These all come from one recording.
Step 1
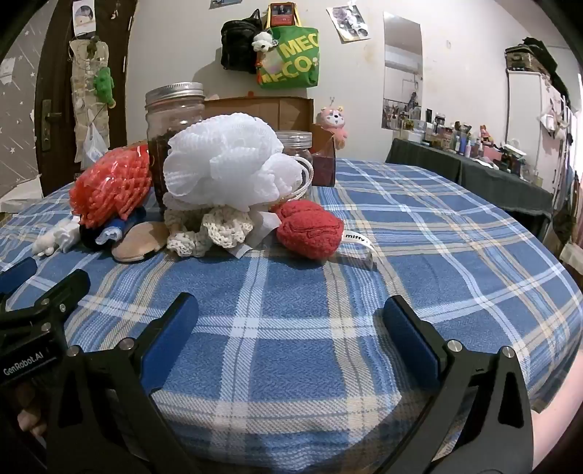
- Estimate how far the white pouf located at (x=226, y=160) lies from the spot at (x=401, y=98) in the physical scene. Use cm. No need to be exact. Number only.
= 151
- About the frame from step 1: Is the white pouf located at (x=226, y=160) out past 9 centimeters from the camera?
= yes
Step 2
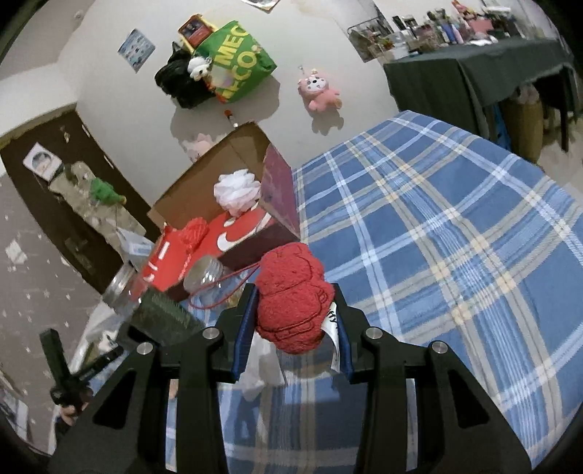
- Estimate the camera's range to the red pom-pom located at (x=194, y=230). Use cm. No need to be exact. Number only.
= 46
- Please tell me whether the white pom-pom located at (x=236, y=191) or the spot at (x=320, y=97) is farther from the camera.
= spot at (x=320, y=97)
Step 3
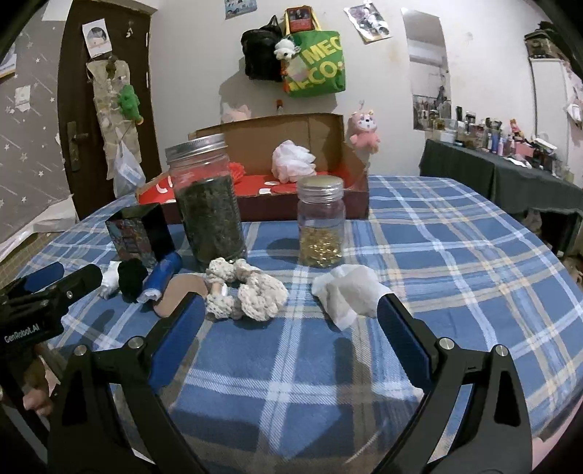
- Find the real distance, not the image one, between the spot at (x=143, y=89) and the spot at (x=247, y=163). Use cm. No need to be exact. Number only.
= 138
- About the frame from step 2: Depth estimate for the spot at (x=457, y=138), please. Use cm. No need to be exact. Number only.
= 20
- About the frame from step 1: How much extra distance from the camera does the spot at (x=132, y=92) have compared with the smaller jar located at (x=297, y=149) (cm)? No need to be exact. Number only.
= 88
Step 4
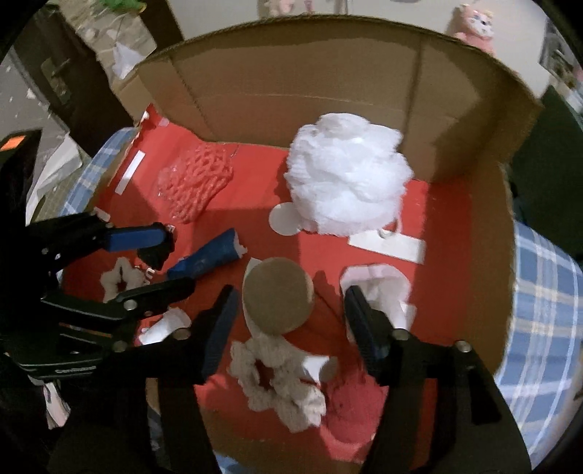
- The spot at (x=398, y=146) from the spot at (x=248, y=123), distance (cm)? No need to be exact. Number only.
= 15
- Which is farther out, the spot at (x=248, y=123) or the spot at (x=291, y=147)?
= spot at (x=248, y=123)
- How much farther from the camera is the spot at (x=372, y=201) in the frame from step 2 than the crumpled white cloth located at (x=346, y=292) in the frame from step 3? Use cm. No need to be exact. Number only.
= 8
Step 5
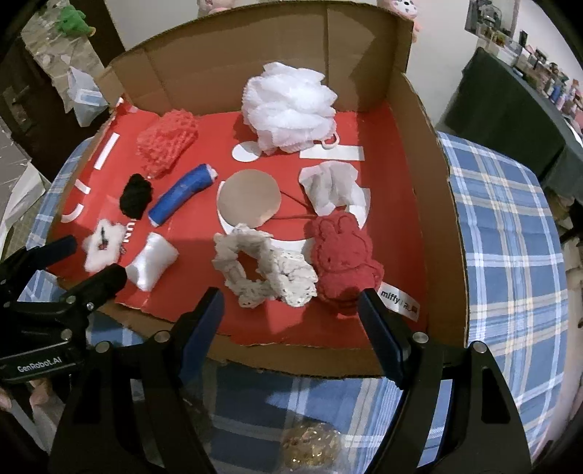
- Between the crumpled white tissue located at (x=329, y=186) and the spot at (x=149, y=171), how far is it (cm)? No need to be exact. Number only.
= 19
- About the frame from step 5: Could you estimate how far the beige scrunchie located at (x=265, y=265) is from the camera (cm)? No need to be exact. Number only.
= 14
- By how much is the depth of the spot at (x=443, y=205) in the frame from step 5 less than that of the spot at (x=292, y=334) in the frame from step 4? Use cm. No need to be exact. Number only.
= 5
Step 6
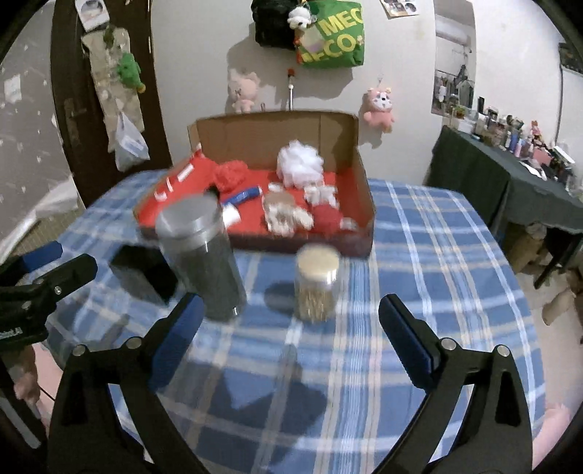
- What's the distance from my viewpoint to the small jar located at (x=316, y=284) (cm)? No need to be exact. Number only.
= 18
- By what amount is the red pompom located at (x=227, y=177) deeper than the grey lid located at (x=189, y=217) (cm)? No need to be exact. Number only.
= 25
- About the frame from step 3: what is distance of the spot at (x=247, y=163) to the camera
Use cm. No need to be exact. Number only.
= 52
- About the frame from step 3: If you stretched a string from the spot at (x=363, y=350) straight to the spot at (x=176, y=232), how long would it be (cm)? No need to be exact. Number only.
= 27
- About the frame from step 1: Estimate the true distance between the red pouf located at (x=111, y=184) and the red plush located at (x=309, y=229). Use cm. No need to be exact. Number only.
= 15
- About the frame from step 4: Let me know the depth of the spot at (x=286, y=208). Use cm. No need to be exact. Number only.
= 20
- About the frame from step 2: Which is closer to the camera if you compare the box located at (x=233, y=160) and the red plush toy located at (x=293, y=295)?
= red plush toy
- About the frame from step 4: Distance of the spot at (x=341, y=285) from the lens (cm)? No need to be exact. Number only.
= 16
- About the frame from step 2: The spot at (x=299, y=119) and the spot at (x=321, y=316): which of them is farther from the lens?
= spot at (x=299, y=119)
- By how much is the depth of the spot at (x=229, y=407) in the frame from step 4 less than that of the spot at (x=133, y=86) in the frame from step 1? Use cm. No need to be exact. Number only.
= 91
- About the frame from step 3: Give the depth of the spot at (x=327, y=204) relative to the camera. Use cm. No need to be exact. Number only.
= 18
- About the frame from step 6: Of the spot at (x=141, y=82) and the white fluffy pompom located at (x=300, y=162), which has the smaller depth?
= white fluffy pompom located at (x=300, y=162)
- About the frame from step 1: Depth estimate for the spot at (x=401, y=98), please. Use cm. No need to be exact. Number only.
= 113
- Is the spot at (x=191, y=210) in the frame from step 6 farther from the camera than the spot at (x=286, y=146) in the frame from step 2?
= no
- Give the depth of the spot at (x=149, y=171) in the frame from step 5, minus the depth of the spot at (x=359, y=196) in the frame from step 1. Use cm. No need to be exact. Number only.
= -6
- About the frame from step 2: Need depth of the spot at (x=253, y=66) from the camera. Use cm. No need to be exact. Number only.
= 83
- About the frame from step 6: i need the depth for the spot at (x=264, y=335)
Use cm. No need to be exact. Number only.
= 21
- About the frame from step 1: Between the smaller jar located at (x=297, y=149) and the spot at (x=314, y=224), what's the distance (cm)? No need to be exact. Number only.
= 8
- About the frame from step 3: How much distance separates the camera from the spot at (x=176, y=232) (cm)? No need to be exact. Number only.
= 29
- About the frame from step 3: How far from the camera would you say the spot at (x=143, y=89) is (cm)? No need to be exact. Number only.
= 109
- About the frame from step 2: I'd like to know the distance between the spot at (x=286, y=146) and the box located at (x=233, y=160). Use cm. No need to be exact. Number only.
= 89
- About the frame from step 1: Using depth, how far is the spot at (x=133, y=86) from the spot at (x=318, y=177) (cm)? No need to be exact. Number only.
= 165
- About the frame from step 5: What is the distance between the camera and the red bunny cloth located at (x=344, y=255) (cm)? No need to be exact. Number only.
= 13
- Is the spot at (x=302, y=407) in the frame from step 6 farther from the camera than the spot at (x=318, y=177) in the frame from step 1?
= no
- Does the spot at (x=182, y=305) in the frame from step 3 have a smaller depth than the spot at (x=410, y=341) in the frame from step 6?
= no
